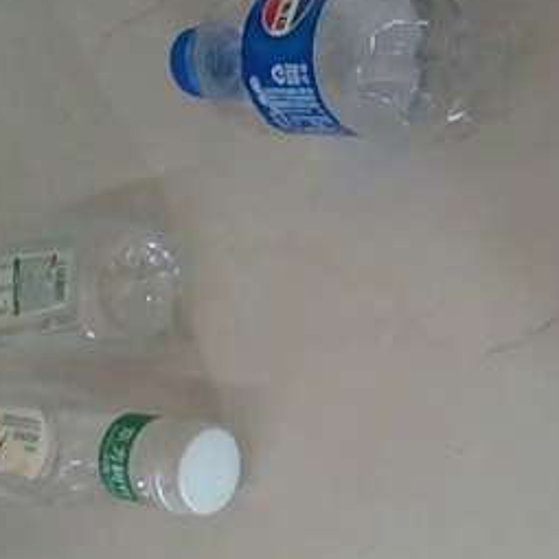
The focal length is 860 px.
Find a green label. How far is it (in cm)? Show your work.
Location: (117, 439)
Edges: (116, 496), (129, 416)
Size in the image = √((129 − 116)² + (496 − 416)²) = 81 px
Physical size ≈ 3.5 cm
Distance from the camera = focal length × physical size / size in the image = 860 × 3.5 / 81 = 37.2 cm
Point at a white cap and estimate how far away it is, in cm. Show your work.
Location: (211, 461)
Edges: (208, 426), (208, 514)
Size in the image = 514 − 426 = 88 px
Physical size ≈ 3.7 cm
Distance from the camera = focal length × physical size / size in the image = 860 × 3.7 / 88 = 36.2 cm
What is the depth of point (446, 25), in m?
0.276
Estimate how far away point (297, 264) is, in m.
0.369
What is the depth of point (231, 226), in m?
0.393
